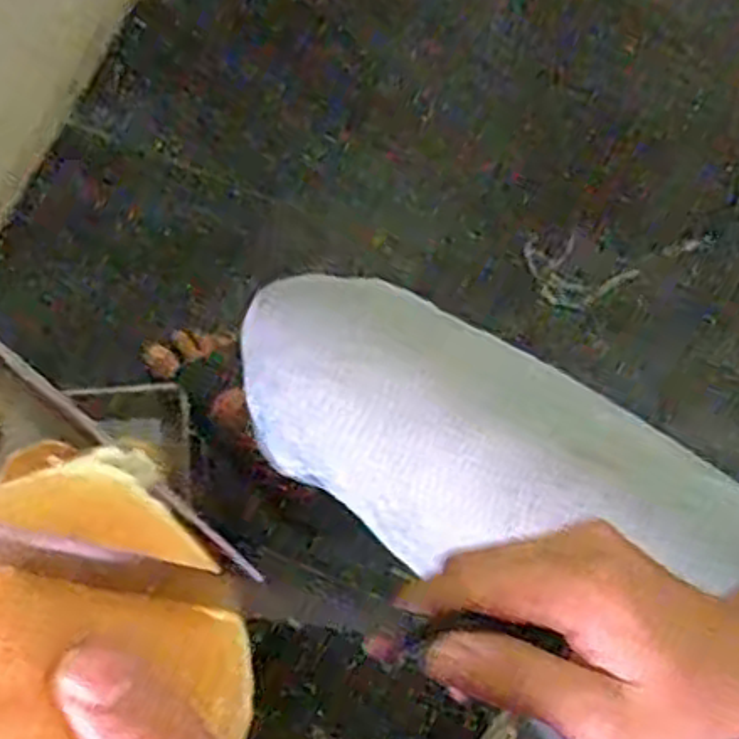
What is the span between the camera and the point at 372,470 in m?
0.535

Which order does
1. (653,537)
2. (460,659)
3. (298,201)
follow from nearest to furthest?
1. (460,659)
2. (653,537)
3. (298,201)

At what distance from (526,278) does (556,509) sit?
16.46 inches

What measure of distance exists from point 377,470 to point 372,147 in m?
0.469

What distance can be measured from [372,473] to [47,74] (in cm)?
76.8

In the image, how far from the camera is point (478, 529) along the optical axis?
0.528 meters

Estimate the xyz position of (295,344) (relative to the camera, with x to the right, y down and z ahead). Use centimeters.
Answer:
(-4.2, -1.3, 55.2)

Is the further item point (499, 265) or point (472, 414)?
point (499, 265)

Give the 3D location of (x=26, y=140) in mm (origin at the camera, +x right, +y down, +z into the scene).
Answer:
(-381, -250, 1115)

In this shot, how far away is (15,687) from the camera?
21.8cm

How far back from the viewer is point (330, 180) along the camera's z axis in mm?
960

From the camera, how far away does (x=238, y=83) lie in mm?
920

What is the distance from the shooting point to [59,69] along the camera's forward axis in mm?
1110

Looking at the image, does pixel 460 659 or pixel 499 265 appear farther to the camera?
pixel 499 265

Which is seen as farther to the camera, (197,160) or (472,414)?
(197,160)

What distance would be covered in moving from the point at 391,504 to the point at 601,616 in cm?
22.6

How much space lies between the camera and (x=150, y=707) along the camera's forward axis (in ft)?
0.740

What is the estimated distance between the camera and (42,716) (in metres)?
0.218

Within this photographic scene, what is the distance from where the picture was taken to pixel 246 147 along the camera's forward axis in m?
0.958

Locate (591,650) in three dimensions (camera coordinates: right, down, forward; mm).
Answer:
(76, 96, 320)

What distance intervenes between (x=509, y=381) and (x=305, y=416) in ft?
0.388

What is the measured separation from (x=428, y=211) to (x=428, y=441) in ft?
1.537

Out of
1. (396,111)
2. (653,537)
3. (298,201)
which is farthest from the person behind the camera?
(298,201)
